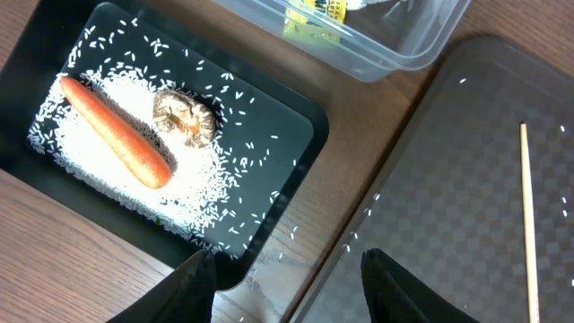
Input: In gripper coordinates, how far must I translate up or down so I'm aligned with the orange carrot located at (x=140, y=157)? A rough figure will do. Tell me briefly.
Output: Move the gripper 0.04 m down.
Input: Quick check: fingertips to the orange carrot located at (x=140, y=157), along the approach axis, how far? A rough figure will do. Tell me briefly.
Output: Roughly 0.16 m ahead of the tips.
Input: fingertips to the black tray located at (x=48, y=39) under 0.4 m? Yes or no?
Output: Yes
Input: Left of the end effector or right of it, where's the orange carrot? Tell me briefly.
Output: From what I can see, left.
